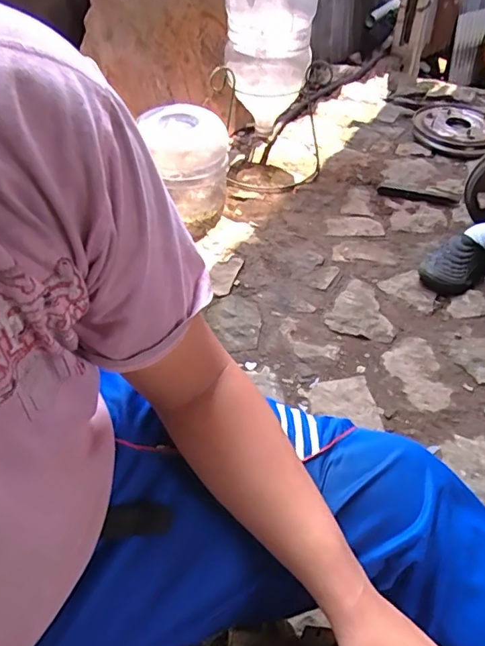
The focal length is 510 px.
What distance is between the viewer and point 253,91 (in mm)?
1409

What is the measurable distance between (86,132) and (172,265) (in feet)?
0.42

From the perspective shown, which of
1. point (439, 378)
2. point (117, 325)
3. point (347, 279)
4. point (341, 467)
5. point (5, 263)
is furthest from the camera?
point (347, 279)

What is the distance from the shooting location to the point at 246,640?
67.5cm

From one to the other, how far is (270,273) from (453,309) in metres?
0.46

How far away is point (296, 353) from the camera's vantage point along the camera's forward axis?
1.13 metres

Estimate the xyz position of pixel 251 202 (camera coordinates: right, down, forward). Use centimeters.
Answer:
(2.6, -36.2, 152.0)

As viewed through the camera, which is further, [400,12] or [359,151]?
[400,12]

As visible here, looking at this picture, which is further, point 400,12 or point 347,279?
point 400,12

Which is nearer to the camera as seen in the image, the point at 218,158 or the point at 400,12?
the point at 218,158

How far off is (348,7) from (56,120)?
2410mm

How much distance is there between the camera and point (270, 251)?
53.45 inches

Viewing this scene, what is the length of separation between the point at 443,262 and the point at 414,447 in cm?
81.0

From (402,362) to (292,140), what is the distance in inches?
38.40

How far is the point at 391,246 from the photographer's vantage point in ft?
4.57

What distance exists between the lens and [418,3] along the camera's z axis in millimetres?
2192

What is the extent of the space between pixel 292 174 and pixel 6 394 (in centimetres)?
147.1

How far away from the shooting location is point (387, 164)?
5.475ft

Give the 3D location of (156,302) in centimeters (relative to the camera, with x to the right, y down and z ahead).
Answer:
(-6.0, -1.5, 35.9)

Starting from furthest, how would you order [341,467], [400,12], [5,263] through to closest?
1. [400,12]
2. [341,467]
3. [5,263]

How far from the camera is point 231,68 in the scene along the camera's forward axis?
1350 mm

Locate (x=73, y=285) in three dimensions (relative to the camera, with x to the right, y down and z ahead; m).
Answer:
(-0.097, -0.022, 0.295)

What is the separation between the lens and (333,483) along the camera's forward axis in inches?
20.96
